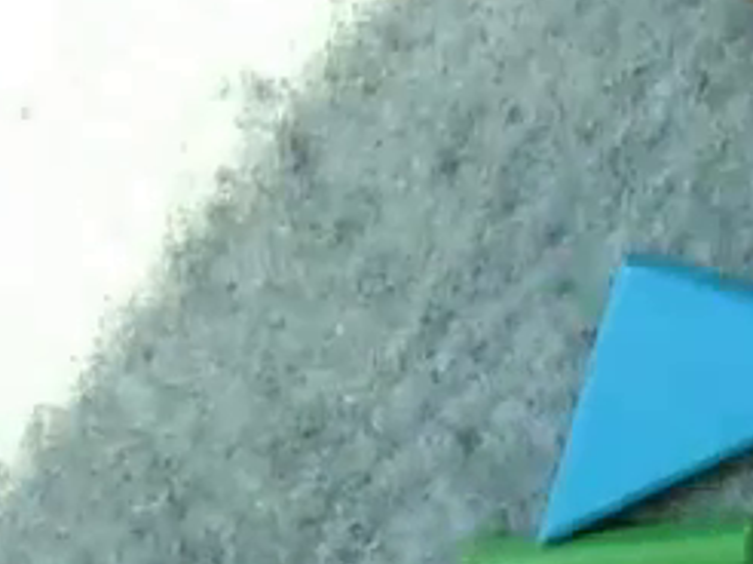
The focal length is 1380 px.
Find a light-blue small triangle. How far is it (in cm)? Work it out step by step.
Location: (708, 381)
Edge pixels: (650, 259), (741, 456)
Size in pixels = sqrt((741 - 650)**2 + (456 - 259)**2) = 217 px
Physical size ~ 2.4 cm
Depth = focal length * physical size / size in pixels = 1380 * 2.4 / 217 = 15.3 cm
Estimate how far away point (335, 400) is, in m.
0.171
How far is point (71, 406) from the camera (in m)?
0.179
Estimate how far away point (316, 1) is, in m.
0.159
